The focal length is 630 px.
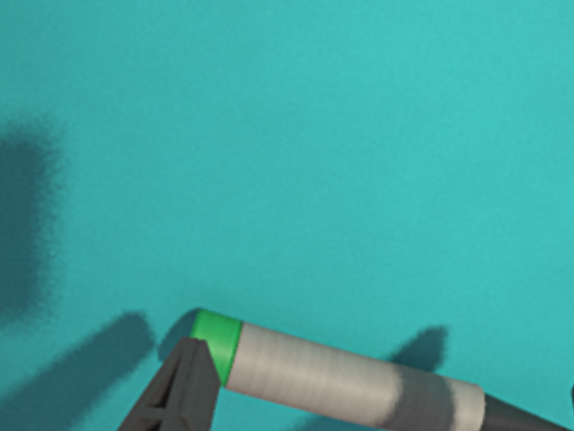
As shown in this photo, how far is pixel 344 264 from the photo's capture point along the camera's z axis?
14.4 centimetres

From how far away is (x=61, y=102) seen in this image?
126mm

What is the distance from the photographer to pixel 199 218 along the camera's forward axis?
0.14 meters

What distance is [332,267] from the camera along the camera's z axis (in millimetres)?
145
